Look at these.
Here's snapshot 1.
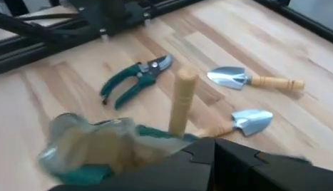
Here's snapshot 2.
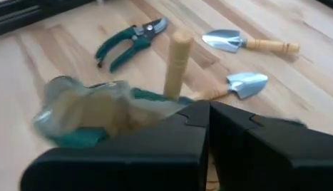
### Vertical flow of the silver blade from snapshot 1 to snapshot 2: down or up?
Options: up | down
up

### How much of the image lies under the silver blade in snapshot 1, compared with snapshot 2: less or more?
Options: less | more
less

